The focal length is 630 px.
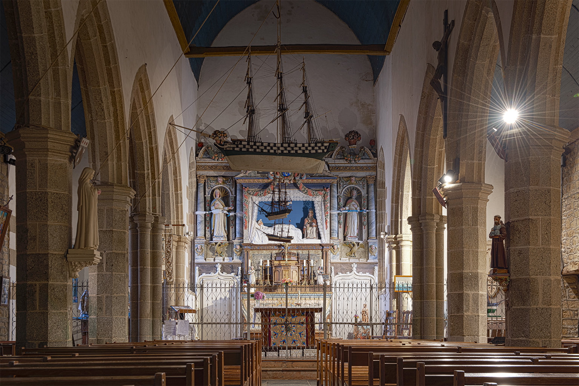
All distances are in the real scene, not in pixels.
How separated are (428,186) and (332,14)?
10.8 m

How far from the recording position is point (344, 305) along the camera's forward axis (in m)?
19.5

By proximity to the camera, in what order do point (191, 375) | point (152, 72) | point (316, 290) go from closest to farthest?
point (191, 375), point (152, 72), point (316, 290)

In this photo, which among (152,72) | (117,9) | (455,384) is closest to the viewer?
(455,384)

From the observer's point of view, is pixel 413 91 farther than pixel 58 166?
Yes

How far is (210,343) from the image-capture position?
326 inches

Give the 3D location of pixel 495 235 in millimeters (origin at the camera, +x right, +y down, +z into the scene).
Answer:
(2556, 523, 7875)

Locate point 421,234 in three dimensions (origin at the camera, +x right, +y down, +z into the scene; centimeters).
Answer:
(269, 85, 1295)

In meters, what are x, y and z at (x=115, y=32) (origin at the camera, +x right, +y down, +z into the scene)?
(-2.85, -2.62, 10.36)

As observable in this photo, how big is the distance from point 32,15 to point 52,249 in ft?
8.86

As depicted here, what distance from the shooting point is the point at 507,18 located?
25.5ft

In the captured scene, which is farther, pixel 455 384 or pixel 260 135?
pixel 260 135

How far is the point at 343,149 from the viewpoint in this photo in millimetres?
20375

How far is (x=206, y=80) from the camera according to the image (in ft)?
69.0

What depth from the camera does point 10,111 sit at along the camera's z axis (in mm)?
12523

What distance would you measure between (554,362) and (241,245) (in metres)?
16.3

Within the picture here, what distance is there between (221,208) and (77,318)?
7.22 m

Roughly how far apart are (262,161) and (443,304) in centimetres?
456

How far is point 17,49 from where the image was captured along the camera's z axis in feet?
24.3

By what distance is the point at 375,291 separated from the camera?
1973 centimetres

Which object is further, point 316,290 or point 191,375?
point 316,290

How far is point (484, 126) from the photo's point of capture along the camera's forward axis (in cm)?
988

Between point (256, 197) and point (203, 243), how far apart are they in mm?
2223
